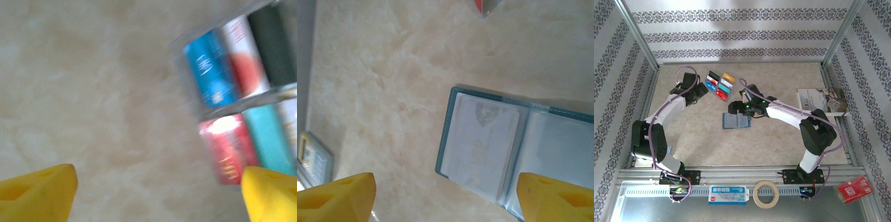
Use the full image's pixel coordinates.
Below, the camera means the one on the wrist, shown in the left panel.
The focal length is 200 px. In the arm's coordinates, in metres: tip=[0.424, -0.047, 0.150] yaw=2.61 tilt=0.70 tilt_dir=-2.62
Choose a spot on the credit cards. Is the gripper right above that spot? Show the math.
Credit cards: at (269, 137)
Going straight down, the gripper lands at: (111, 150)
Error right in the image ≈ 0.155 m
Error up in the image ≈ 0.016 m
Image right, in the arm's axes = (cos(yaw), sin(yaw)) = (cos(2.61), sin(2.61)) = (-0.862, 0.507)
Image up, in the arm's axes = (-sin(yaw), cos(yaw)) = (-0.507, -0.862)
Move = error right × image right + error up × image up = 0.155 × (-0.862, 0.507) + 0.016 × (-0.507, -0.862) = (-0.142, 0.065) m
Target = tip + move = (0.424, -0.047) + (-0.142, 0.065) = (0.282, 0.018) m
Distance to move = √((-0.142)² + 0.065²) = 0.156 m
Lined up (within 0.02 m)? 0.156 ≥ 0.02, so no
